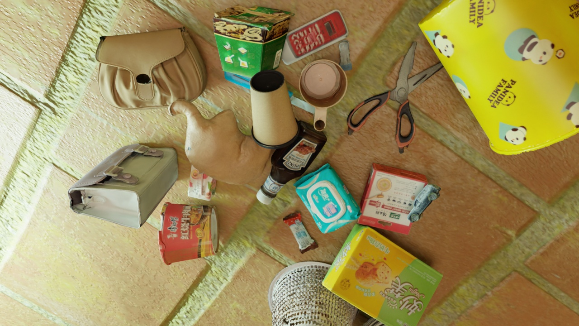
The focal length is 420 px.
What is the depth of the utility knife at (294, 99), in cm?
82.8
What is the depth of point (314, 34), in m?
0.770
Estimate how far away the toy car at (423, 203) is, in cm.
82.4
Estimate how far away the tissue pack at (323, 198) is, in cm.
86.8
